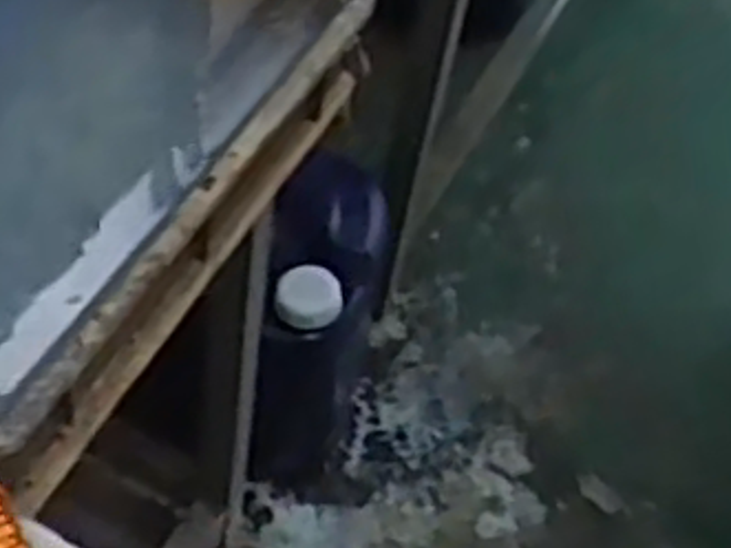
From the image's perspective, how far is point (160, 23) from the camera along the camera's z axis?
95.0cm

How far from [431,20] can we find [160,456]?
601mm

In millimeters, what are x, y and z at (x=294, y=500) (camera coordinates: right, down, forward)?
(-91, 296, 1718)

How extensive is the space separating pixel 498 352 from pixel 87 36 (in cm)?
116.8

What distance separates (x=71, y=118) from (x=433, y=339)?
1.147 metres

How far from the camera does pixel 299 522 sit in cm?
170.2

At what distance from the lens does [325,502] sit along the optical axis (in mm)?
1737

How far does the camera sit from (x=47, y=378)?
714 millimetres

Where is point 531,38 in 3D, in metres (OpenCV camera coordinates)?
(0.269, -0.387, 2.312)

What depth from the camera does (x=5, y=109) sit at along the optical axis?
0.904 meters

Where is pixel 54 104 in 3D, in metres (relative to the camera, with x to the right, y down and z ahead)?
(-0.214, -0.117, 0.909)

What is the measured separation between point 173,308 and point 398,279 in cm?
111.4

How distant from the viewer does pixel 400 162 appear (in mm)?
1672

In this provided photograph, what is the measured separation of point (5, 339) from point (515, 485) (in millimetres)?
1174

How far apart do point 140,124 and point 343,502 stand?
947 millimetres

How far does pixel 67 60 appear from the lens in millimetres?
929

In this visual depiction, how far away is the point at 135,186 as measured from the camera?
85.8cm

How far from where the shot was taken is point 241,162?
0.832 m
